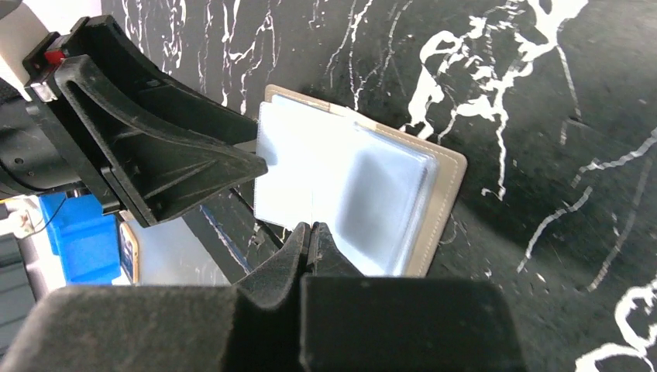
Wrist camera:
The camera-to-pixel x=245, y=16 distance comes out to twenty-eight centimetres.
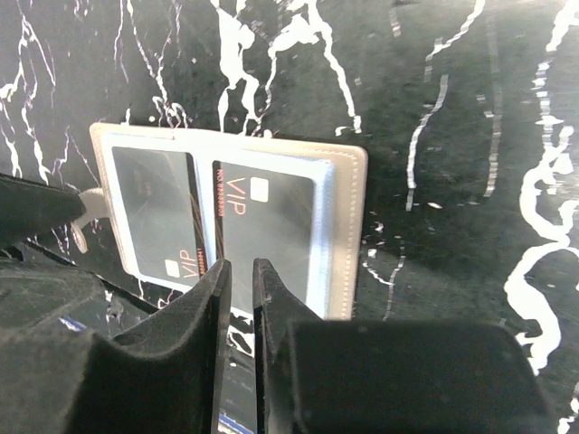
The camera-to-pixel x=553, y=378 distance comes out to seventeen centimetres.
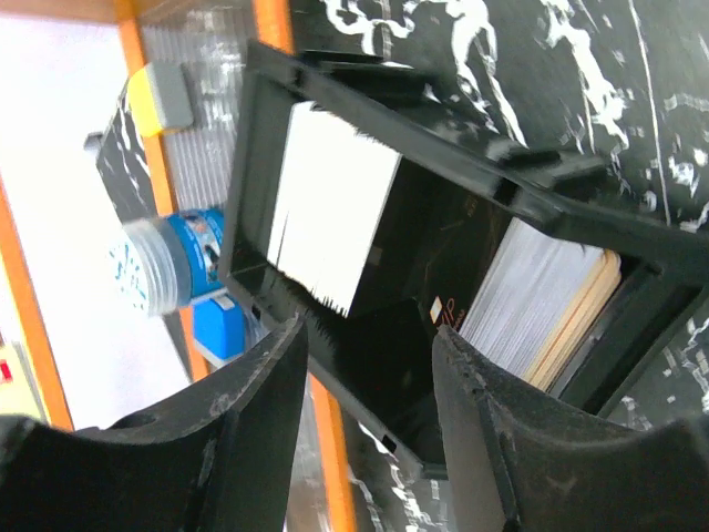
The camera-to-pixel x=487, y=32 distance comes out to twenty centimetres.
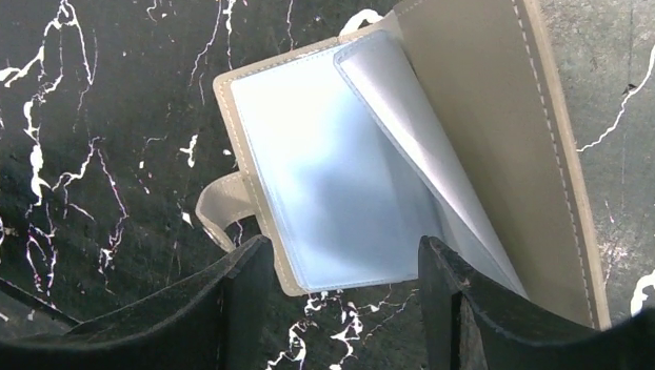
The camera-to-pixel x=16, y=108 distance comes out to twenty-six centimetres.
